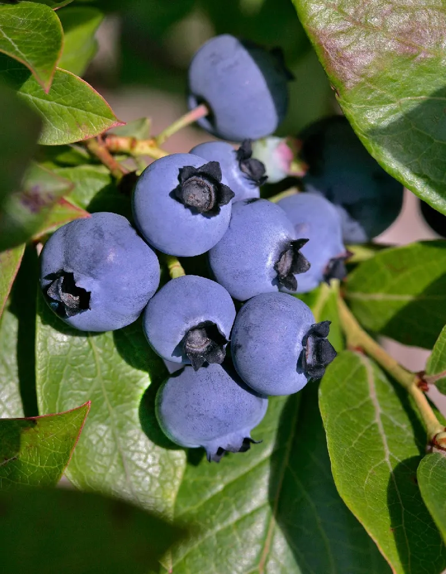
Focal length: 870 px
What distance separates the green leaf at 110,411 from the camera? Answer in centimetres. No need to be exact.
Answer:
12
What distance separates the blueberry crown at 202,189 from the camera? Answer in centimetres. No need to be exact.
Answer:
10
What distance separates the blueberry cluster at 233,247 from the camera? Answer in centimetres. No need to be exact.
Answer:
11
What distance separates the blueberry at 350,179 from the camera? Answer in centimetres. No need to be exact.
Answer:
13
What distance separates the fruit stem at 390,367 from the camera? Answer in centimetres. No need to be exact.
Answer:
13
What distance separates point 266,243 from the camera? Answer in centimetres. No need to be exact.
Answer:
11
